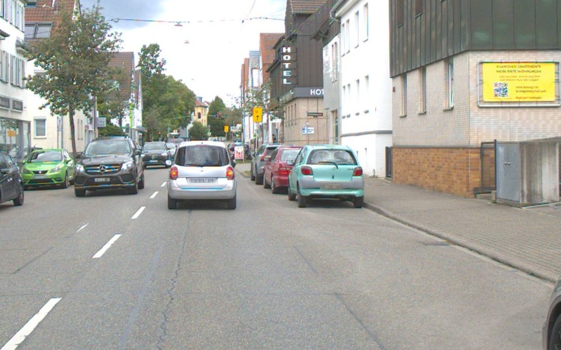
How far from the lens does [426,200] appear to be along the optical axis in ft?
69.6

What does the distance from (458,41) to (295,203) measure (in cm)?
580

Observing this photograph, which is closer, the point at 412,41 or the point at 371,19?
the point at 412,41

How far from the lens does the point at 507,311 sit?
8113 mm

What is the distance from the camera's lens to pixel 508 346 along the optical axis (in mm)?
6651

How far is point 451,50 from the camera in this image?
865 inches

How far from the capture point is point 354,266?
11.0 meters

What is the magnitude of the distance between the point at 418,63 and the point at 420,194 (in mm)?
4242

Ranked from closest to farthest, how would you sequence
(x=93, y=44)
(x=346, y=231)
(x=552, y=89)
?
(x=346, y=231)
(x=552, y=89)
(x=93, y=44)

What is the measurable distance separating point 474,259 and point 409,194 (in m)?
11.6

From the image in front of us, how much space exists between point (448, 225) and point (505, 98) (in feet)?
20.0

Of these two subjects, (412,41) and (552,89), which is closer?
(552,89)

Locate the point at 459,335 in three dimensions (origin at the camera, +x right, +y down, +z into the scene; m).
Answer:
(1.47, 1.27, 7.02)

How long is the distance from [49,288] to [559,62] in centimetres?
1556

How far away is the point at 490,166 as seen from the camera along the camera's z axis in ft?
68.0

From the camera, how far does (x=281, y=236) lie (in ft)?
47.1

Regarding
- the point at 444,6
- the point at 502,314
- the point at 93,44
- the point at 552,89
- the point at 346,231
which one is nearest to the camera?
the point at 502,314

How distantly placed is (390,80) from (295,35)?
83.4ft

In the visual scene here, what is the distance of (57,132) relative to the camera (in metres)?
54.8

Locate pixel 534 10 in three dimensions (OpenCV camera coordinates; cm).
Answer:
(612, -380, 2029)

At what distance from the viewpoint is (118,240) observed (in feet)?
44.8

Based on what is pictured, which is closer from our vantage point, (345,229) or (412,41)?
(345,229)

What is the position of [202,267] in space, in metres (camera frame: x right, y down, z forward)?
(-0.99, 1.13, 10.65)
